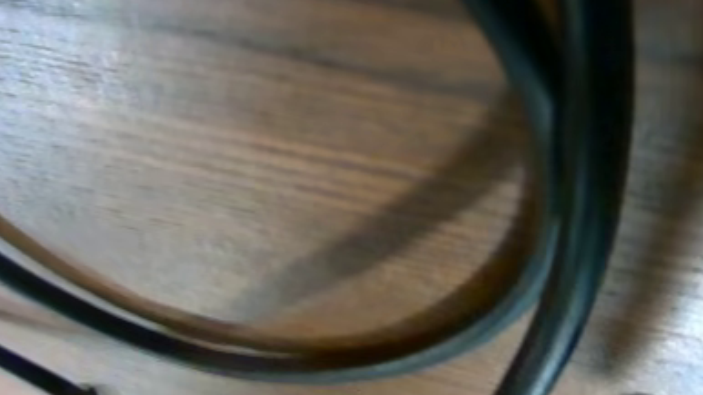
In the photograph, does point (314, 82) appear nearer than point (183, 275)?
Yes

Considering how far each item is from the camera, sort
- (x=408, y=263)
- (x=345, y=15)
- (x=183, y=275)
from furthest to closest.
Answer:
(x=183, y=275), (x=408, y=263), (x=345, y=15)

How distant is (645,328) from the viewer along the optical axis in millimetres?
86

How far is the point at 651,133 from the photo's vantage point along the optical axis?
0.064 meters

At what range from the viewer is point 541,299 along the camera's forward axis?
81 mm

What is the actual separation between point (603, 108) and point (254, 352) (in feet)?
0.305

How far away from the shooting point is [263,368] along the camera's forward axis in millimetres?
127

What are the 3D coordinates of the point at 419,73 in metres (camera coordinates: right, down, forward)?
(0.008, -0.014, 0.067)

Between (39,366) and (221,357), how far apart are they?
7.9 centimetres

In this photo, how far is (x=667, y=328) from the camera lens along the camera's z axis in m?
0.085

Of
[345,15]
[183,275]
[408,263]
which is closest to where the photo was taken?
[345,15]

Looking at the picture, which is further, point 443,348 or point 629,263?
point 443,348

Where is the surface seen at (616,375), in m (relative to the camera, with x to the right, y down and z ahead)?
(0.044, 0.030, 0.097)

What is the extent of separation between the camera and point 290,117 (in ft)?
0.253

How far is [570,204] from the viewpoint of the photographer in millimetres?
67

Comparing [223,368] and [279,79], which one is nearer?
[279,79]

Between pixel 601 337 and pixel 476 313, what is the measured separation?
2.0 centimetres

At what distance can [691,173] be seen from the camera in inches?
2.59

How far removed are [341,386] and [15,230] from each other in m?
0.075

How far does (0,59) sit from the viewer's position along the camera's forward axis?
0.086 metres

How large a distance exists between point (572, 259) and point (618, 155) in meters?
0.015

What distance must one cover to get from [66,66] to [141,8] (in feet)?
0.061

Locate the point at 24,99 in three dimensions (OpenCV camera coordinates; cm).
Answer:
(-4.9, -1.5, 9.0)
